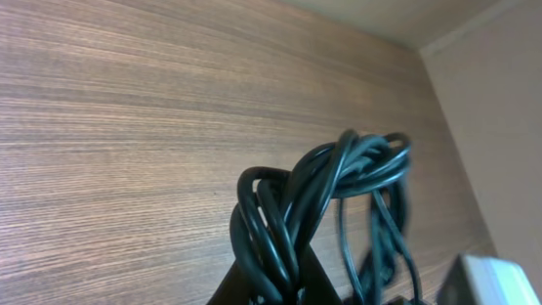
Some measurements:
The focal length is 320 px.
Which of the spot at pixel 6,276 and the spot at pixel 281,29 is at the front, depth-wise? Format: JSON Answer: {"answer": "spot at pixel 6,276"}
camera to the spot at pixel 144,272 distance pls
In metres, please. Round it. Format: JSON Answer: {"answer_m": 0.30}
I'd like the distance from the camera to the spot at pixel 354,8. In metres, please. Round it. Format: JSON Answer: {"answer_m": 0.64}
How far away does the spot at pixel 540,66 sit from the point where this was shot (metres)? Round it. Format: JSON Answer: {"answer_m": 0.65}
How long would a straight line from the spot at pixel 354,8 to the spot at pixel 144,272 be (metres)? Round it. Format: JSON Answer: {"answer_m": 0.60}
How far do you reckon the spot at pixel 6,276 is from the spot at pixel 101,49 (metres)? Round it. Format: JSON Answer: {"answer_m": 0.23}
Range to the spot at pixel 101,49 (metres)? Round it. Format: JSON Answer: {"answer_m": 0.35}
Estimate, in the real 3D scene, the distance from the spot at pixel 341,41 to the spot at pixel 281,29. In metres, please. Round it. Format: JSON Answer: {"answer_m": 0.16}
